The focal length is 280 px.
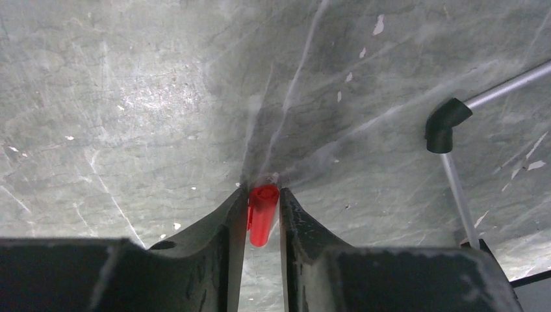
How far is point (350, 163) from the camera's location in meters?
0.143

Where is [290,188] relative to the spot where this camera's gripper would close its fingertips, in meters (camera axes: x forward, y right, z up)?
(0.002, 0.015, 0.001)

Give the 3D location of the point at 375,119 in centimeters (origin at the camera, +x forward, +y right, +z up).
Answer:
(12.8, 4.6, 1.7)

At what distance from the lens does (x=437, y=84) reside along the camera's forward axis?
119mm

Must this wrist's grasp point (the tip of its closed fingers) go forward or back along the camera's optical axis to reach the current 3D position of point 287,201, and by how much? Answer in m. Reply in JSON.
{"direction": "back", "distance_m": 0.032}

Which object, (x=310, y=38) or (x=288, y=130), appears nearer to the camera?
(x=310, y=38)

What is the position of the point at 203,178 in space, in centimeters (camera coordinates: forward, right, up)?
(14.3, -3.6, -1.0)

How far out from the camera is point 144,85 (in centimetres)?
11.1

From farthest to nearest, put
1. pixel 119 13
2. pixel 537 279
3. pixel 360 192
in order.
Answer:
pixel 537 279, pixel 360 192, pixel 119 13

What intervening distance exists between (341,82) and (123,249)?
102mm

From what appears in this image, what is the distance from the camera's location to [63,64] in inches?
4.09

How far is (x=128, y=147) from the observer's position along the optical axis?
128 millimetres

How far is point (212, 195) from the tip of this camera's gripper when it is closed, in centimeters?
2.7

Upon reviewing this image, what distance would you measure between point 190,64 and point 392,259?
0.325 ft

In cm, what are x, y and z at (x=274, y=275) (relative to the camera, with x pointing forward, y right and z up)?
(20.4, 0.0, -8.6)

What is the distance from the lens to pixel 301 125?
5.01 inches

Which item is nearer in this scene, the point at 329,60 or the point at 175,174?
the point at 329,60

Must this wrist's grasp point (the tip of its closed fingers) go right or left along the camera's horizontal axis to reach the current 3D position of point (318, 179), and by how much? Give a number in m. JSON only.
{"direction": "right", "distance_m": 0.029}

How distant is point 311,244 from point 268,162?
0.223ft

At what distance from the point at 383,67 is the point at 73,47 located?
118 millimetres

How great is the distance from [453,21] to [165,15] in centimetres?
10.5

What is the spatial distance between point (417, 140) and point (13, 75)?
17.3 centimetres

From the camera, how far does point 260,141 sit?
0.131 meters

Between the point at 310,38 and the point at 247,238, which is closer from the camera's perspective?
the point at 310,38

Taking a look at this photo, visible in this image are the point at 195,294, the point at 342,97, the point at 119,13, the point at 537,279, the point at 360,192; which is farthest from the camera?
the point at 537,279

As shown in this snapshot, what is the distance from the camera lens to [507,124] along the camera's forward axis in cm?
13.5

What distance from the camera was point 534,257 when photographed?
21.3 centimetres
